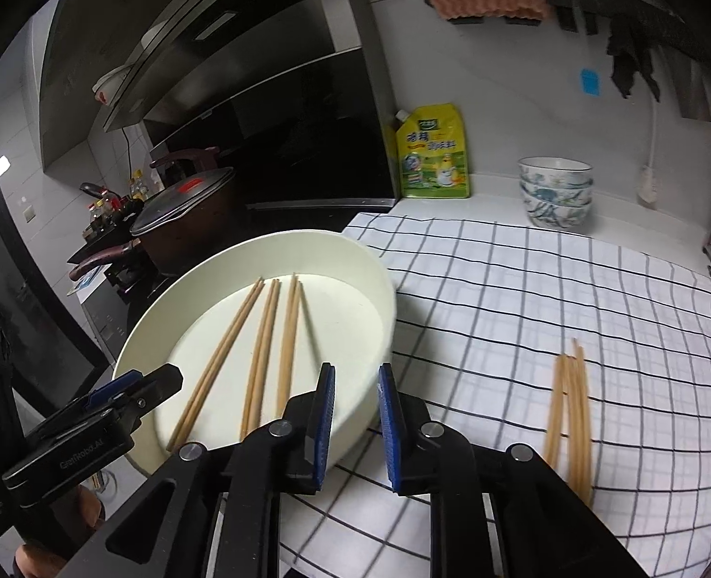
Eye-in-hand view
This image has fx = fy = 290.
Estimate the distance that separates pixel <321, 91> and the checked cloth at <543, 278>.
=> ~0.460 metres
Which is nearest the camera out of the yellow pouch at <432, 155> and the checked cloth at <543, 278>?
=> The checked cloth
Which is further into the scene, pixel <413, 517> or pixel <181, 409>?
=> Pixel <181, 409>
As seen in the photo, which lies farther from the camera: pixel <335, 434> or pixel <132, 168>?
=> Pixel <132, 168>
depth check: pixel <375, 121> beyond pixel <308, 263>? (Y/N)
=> Y
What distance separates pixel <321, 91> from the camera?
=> ~0.428 metres
